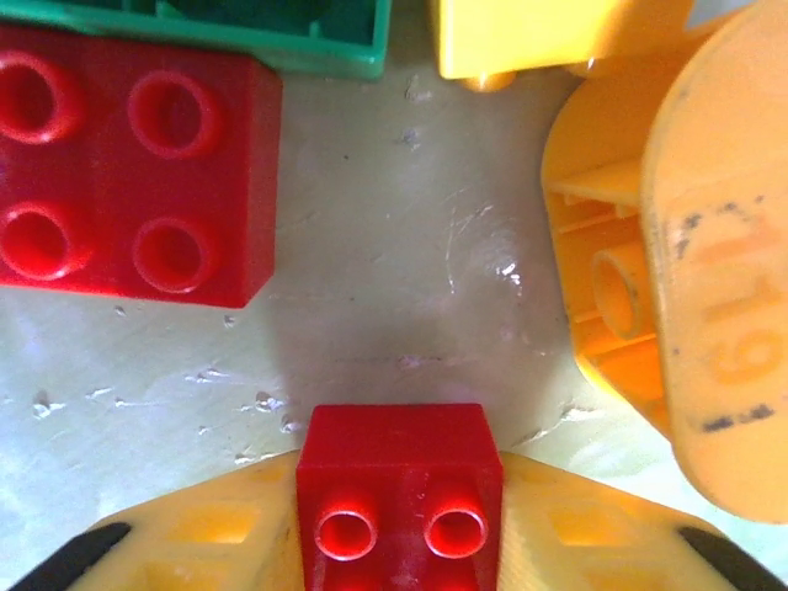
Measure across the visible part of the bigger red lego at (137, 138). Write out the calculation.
Actual span ≈ 3.0 cm
Opposite edges: (122, 296), (147, 43)
Apparent span = √((147 − 122)² + (296 − 43)²) = 254 px
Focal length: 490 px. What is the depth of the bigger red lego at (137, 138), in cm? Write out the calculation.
Depth = focal length × actual span ÷ apparent span = 490 × 3.0 ÷ 254 = 5.8 cm
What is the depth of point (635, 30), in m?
0.060
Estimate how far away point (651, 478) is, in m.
0.097
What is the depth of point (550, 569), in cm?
5.3
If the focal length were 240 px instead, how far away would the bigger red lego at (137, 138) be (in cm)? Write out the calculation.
Depth = focal length × actual span ÷ apparent span = 240 × 3.0 ÷ 254 = 2.8 cm
